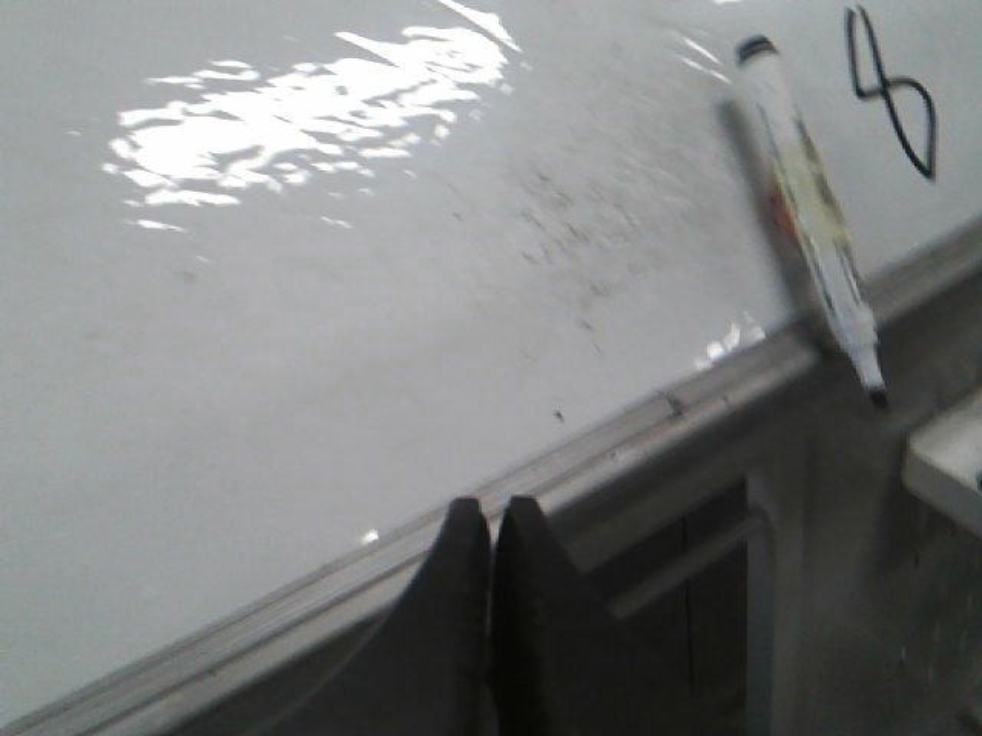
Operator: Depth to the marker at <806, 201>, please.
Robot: 28.2 centimetres
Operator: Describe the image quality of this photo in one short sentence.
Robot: The photo is somewhat blurry and grainy, with bright glare at the upper left.
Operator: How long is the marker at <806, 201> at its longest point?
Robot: 14.7 centimetres
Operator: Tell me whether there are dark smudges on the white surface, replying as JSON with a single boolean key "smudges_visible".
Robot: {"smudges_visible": true}
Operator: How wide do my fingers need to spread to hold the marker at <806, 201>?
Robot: 1.8 centimetres
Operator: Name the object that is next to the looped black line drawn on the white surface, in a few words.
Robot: a white marker
